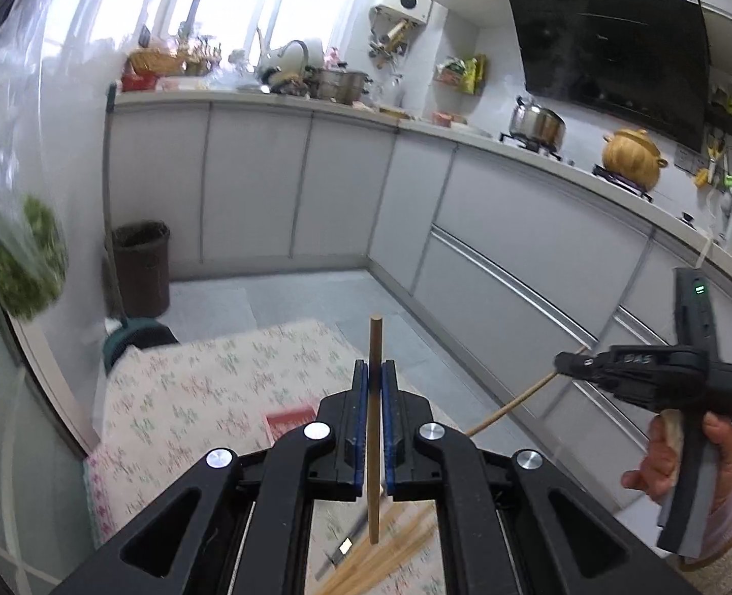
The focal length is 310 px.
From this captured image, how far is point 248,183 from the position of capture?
1.11m

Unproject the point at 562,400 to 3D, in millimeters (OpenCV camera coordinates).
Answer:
(556, 297, 730)

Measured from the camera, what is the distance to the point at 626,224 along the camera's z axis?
1.782 feet

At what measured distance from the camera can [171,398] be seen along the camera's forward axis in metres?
0.45

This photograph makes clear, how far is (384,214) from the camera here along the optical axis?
4.705 ft

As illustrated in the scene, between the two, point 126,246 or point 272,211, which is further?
point 272,211

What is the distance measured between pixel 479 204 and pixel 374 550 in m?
0.98

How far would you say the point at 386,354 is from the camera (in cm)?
110.7

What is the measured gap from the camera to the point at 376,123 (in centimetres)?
120.9

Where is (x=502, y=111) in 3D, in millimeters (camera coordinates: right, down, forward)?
(723, -998, 1340)

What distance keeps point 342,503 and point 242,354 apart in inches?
13.48

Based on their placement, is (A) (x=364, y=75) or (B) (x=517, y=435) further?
(A) (x=364, y=75)

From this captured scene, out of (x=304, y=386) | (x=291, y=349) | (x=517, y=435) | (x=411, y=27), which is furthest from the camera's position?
(x=411, y=27)

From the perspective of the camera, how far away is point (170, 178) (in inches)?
36.96

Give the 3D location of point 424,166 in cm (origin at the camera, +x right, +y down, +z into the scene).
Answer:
(23.0, -52.2, 115.5)

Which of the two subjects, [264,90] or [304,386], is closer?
[304,386]

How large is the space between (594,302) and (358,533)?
0.74 metres

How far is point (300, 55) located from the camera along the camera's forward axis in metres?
1.16

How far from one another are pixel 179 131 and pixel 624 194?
1.37m

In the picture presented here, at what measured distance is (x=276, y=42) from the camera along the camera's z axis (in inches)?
51.27

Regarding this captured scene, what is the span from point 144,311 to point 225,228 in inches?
18.55

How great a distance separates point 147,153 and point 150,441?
99.1cm

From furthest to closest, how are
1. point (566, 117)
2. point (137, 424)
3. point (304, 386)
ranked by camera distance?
point (566, 117) → point (304, 386) → point (137, 424)
